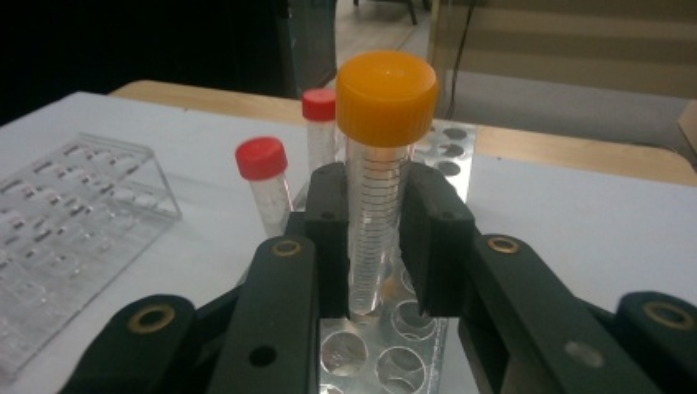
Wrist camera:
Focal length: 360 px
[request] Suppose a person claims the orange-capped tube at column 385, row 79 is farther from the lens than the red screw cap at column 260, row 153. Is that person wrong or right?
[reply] Wrong
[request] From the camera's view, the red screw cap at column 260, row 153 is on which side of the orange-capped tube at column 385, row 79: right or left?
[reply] Left
